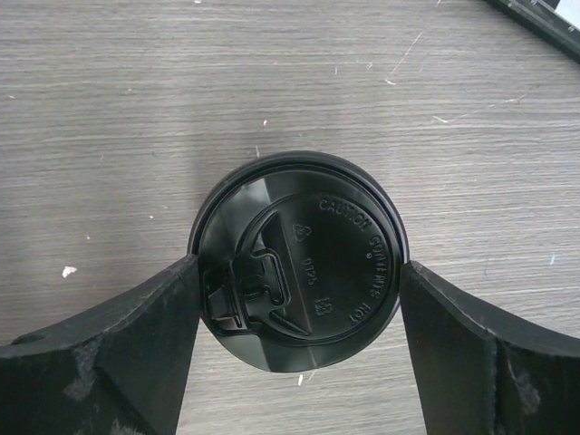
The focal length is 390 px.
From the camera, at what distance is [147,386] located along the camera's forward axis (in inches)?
3.84

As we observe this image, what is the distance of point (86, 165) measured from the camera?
273mm

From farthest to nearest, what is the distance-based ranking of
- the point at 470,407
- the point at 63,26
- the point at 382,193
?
the point at 63,26
the point at 382,193
the point at 470,407

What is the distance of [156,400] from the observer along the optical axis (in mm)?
103

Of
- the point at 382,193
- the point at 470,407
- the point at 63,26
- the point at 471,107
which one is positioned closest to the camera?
the point at 470,407

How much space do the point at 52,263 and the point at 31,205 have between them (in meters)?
0.04

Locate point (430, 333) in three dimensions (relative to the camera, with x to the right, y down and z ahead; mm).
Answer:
(41, 33, 110)

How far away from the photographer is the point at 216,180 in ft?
0.92

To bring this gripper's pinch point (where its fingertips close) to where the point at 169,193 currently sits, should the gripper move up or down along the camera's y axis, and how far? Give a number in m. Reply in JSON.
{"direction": "up", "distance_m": 0.037}

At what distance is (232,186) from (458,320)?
89mm

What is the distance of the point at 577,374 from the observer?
0.162 ft

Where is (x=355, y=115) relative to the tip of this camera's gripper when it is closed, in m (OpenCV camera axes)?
(0.044, -0.094, 0.135)

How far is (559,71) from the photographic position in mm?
293

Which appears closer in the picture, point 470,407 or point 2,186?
point 470,407

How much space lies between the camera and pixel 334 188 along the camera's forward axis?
14.0 cm

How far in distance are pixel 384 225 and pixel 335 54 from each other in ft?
0.60

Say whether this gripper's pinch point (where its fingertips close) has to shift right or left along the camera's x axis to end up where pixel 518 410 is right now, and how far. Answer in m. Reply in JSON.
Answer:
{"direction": "right", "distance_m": 0.034}

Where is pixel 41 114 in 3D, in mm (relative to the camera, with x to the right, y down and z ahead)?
(-165, -68, 267)

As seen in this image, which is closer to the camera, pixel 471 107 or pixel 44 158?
pixel 44 158

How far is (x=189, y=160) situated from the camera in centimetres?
27.8

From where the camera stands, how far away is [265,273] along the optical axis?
5.69 inches

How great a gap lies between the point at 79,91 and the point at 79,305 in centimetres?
14.7

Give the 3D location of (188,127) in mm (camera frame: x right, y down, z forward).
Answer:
(-69, -62, 276)

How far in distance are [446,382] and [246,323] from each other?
2.92 inches

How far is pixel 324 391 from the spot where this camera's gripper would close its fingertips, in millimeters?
193

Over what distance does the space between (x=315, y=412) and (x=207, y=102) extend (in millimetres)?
247
